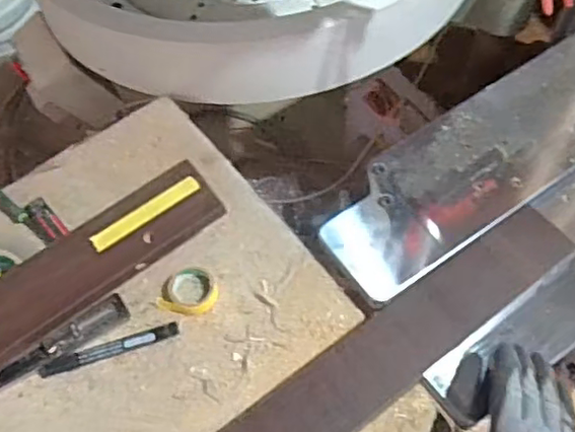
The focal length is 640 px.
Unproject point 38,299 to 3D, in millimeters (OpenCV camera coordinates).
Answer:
(-230, 77, 587)

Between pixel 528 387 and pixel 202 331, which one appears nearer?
pixel 528 387

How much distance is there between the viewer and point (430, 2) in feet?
2.477

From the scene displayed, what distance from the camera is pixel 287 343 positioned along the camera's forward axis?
0.612 m

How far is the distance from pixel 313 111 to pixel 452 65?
2.730ft

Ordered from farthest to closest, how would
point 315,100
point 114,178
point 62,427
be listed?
1. point 315,100
2. point 114,178
3. point 62,427

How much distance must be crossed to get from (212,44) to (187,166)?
0.604 ft

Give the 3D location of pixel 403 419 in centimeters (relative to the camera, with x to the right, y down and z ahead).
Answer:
(10.3, 18.1, 57.3)

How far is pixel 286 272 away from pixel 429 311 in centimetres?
14.7

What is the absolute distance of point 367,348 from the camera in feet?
1.897

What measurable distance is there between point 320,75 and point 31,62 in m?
0.405

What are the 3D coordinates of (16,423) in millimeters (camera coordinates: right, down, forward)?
(-250, 192, 592)

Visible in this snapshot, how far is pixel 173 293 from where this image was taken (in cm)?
63.8

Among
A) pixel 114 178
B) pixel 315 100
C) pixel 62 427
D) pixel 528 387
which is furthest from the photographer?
pixel 315 100

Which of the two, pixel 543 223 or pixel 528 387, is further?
pixel 543 223

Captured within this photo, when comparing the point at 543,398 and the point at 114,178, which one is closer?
the point at 543,398

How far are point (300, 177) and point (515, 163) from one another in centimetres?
102.2

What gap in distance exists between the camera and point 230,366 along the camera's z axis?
0.606 m

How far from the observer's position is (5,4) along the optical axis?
196.0 centimetres

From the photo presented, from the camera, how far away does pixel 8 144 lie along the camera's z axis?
191.5cm

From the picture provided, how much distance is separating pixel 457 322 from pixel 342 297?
0.113 meters

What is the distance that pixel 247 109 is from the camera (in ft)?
6.003

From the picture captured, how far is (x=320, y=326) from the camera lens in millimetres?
618
